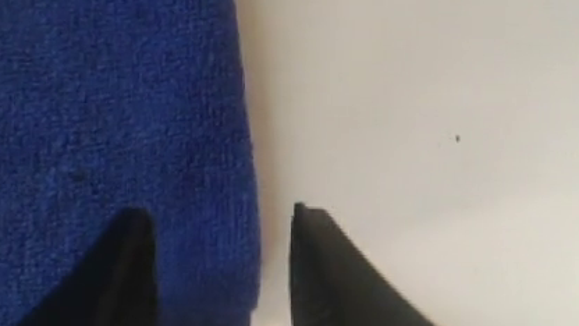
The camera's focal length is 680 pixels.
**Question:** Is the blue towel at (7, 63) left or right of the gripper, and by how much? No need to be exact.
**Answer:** Left 5cm

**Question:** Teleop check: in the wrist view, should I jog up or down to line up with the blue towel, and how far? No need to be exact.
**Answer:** Up 2cm

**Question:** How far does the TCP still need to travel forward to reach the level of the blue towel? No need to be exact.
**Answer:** 4cm

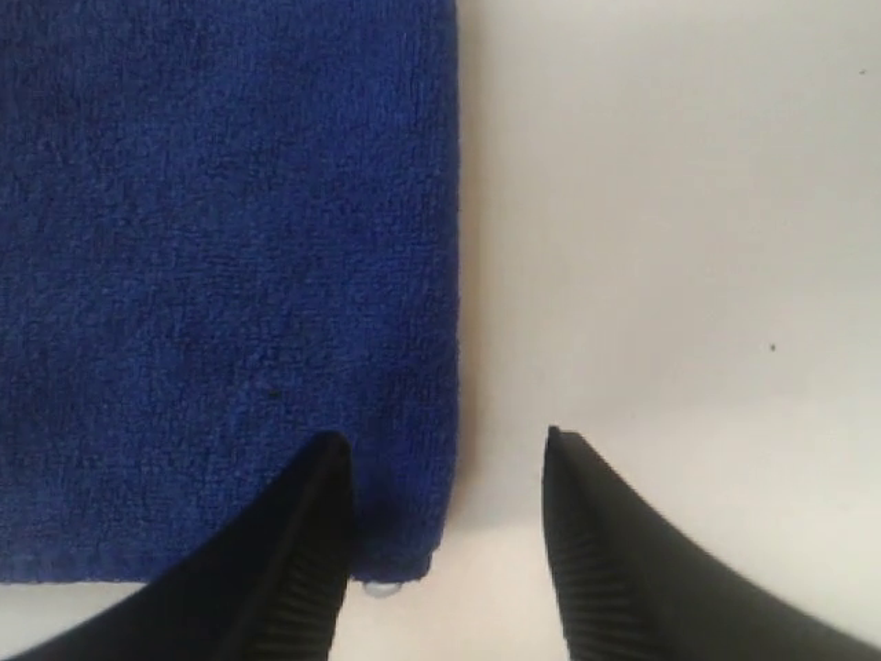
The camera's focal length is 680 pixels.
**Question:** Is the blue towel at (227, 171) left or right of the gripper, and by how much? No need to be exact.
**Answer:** Left 4cm

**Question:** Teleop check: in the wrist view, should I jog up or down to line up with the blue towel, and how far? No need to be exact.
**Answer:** Up 5cm

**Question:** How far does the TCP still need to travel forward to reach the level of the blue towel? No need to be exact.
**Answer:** 3cm

